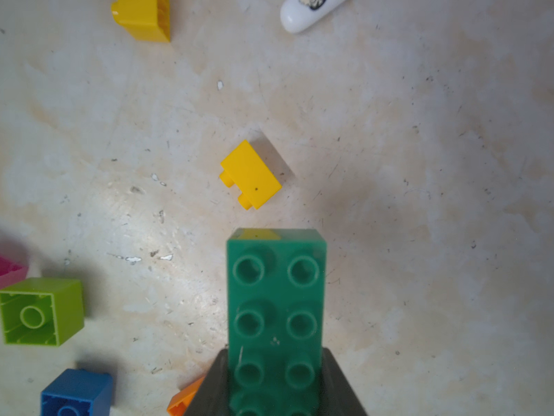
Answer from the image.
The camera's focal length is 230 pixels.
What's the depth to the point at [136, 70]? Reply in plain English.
The z-distance from the camera to the point at [136, 70] is 14.0 cm.
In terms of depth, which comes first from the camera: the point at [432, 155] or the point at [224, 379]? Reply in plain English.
Of the point at [432, 155] and the point at [224, 379], the camera is closer to the point at [224, 379].
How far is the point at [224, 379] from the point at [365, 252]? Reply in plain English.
The direct distance between the point at [224, 379] and the point at [365, 252] works out to 11.4 cm.
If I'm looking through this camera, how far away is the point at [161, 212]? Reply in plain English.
Relative to the camera, the point at [161, 212] sits at a depth of 15.0 cm.
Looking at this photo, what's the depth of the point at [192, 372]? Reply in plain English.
The point at [192, 372] is at a depth of 16.2 cm.
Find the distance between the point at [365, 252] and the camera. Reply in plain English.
The range from the camera to the point at [365, 252] is 15.4 cm.
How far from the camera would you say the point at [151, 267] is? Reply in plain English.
The scene depth at the point at [151, 267] is 15.3 cm.
